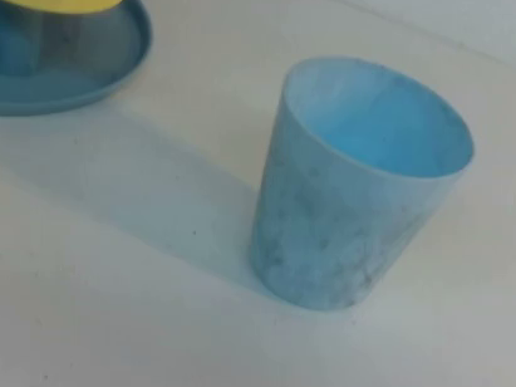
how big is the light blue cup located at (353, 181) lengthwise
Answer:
10.8 centimetres
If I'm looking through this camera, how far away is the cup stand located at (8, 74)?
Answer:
38.3 centimetres
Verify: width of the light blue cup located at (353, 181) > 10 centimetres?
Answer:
no
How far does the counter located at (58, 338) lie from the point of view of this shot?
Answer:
28.2 centimetres
